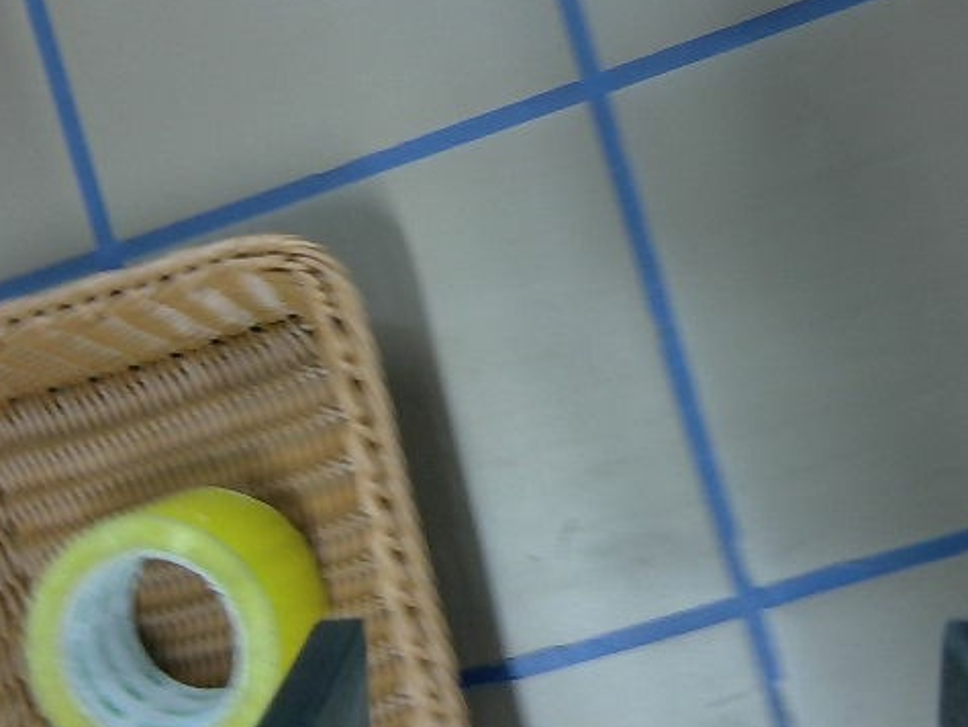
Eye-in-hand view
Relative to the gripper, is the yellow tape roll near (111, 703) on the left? Yes.
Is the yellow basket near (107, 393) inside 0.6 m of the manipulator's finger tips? Yes.
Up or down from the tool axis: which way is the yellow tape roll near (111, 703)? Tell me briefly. Move down.
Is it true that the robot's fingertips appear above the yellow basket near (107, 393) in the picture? No.
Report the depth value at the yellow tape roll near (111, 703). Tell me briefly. 0.409 m or so.
